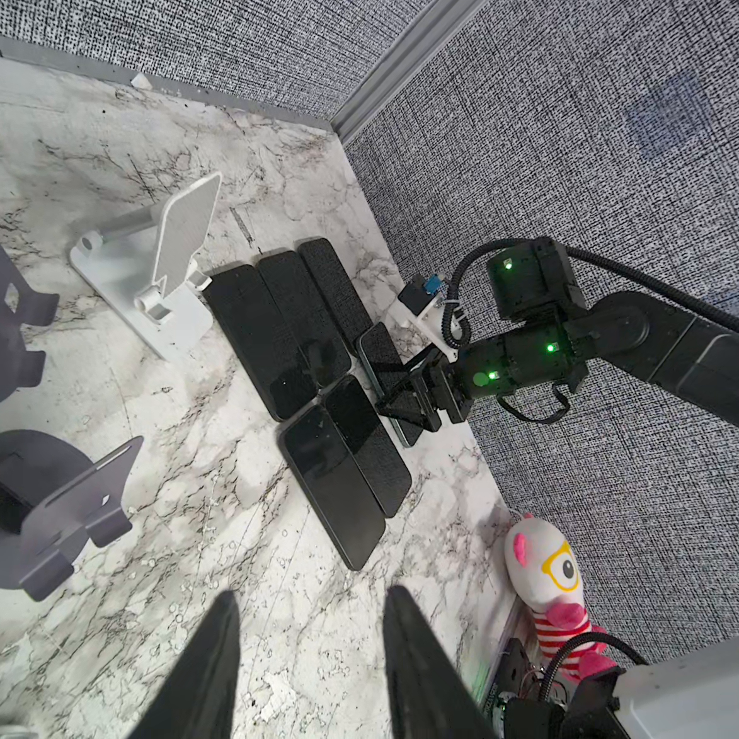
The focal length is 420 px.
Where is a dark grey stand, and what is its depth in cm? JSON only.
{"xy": [50, 509], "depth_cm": 17.5}
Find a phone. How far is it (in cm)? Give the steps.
Pixel: (353, 414)
Opposite edges: (336, 385), (402, 502)
Span in pixels = √((402 - 336)² + (502 - 385)²) = 134 px
Actual span ≈ 14.5 cm
Depth = focal length × actual span / span in pixels = 420 × 14.5 / 134 = 45.4 cm
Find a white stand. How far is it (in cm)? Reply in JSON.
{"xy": [135, 257], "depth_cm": 34.6}
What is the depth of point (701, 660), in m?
0.354
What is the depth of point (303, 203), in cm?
55.6
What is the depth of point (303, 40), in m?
0.541
